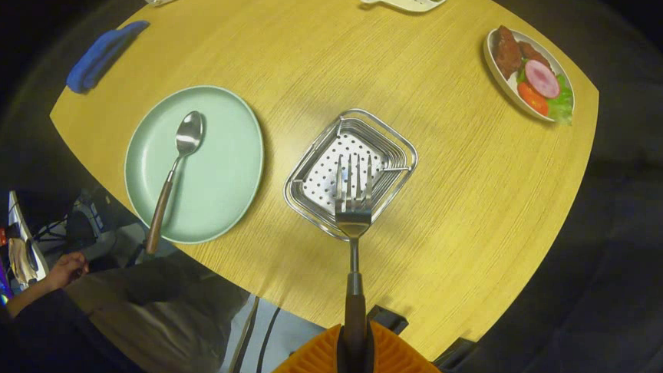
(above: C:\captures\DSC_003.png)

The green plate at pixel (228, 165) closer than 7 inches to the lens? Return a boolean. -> false
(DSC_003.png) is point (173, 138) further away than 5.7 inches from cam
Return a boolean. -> true
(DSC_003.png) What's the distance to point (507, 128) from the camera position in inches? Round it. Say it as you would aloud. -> eleven inches
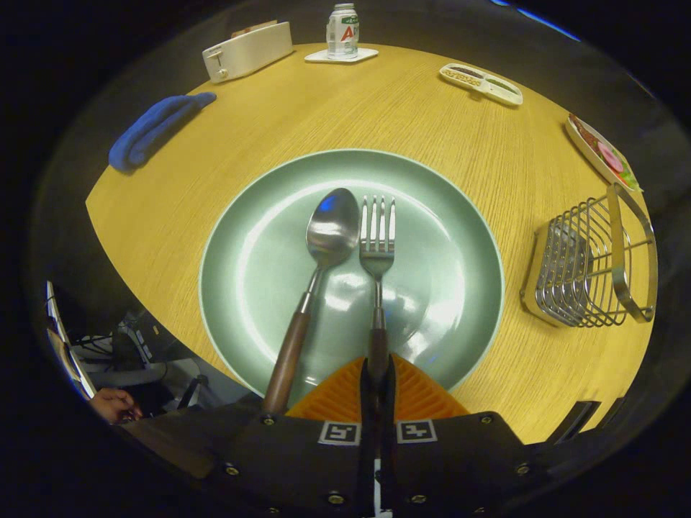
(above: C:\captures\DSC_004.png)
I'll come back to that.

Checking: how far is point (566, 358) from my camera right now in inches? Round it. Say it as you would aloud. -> five inches
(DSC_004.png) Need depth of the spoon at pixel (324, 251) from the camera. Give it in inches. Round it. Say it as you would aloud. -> six inches
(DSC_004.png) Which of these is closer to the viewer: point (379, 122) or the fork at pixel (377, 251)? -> the fork at pixel (377, 251)
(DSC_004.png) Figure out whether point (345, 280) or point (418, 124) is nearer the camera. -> point (345, 280)
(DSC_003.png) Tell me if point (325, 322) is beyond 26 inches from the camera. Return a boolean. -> false
